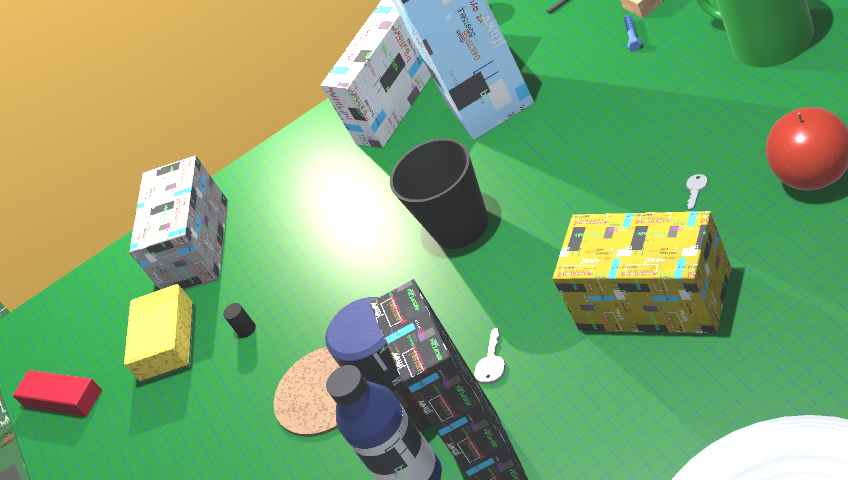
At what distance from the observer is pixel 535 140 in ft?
4.706

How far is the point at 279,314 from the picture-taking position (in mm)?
1413

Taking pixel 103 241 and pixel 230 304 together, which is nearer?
pixel 230 304

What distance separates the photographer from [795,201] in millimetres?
1250

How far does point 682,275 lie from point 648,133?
0.877 ft

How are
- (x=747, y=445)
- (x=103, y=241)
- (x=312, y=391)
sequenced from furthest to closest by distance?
(x=103, y=241), (x=312, y=391), (x=747, y=445)

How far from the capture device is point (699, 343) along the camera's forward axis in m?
1.190

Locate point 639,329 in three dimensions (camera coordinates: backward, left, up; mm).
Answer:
(-1219, -185, -77)

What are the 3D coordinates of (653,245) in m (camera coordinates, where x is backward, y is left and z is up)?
(-1.178, -0.190, -0.005)

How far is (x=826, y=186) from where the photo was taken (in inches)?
48.43

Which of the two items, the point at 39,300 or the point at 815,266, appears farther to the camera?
the point at 39,300

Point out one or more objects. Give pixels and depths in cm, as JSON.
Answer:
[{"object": "cup", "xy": [430, 177], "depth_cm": 138.6}]

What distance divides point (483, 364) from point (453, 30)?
1.108ft

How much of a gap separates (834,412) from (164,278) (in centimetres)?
70.8

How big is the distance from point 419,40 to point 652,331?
385 mm

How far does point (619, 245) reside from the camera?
119.3 cm

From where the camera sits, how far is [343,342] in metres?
1.178

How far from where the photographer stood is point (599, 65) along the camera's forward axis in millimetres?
1472
